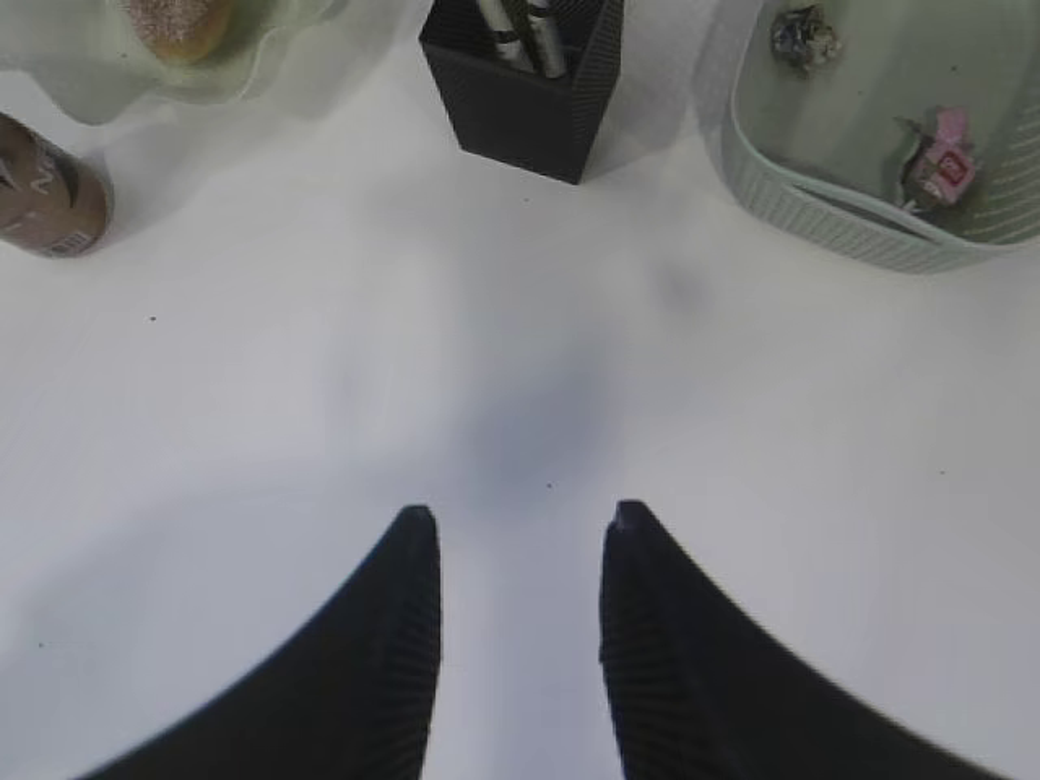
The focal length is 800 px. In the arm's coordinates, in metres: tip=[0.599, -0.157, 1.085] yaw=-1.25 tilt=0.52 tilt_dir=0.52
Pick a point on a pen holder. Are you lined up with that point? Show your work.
Pen holder: pixel (525, 121)
Going straight down, the gripper lands at: (568, 452)
Gap right in the picture ≈ -0.018 m
Gap up in the picture ≈ 0.161 m
Picture right, in the arm's axes = (cos(yaw), sin(yaw)) = (cos(-1.25), sin(-1.25)) = (0.315, -0.949)
Picture up, in the arm's axes = (-sin(yaw), cos(yaw)) = (0.949, 0.315)
Move = gap right × picture right + gap up × picture up = -0.018 × (0.315, -0.949) + 0.161 × (0.949, 0.315) = (0.147, 0.068) m
Goal = tip + move = (0.599, -0.157) + (0.147, 0.068) = (0.746, -0.089) m
Distance to move = √(0.147² + 0.068²) = 0.162 m
Lined up (within 0.02 m)? 0.162 ≥ 0.02, so no
